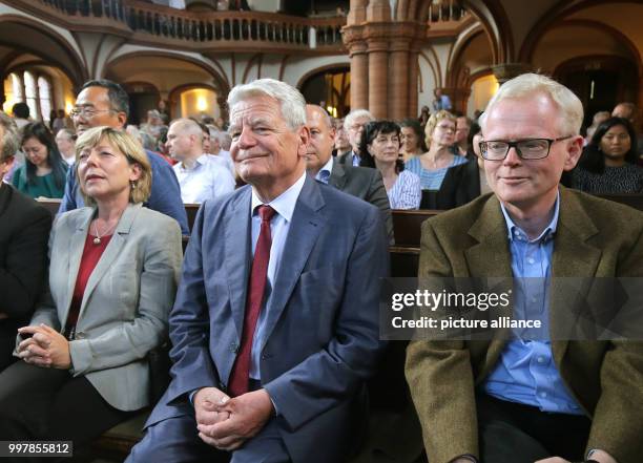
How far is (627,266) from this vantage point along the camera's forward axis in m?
1.58

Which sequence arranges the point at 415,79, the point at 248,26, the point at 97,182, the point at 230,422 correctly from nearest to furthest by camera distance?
the point at 230,422 < the point at 97,182 < the point at 415,79 < the point at 248,26

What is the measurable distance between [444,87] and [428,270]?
14.7 meters

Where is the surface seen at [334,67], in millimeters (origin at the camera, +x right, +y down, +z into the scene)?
(430, -5363, 18203)

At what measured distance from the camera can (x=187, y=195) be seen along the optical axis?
489 centimetres

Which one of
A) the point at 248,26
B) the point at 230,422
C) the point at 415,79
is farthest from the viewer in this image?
the point at 248,26

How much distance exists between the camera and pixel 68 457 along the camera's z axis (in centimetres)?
192

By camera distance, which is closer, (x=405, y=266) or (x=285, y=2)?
(x=405, y=266)

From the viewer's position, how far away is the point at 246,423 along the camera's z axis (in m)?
1.63

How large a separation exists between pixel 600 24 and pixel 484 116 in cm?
1371

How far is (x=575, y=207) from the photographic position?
1677 mm

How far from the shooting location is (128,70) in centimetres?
1878

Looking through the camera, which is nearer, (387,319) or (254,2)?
(387,319)

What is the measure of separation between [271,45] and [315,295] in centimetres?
1723

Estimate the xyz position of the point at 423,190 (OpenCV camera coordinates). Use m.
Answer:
(0.82, -0.33, 4.45)

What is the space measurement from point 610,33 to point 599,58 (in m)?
1.43

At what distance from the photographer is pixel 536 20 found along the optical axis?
10.2 m

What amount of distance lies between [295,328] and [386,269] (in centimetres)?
36

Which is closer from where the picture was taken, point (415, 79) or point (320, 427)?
point (320, 427)

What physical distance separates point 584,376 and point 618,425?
17 cm

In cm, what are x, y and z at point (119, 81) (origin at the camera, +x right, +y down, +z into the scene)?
(-695, -516, 1912)

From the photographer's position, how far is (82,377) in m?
2.01

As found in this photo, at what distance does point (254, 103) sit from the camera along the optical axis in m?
1.83
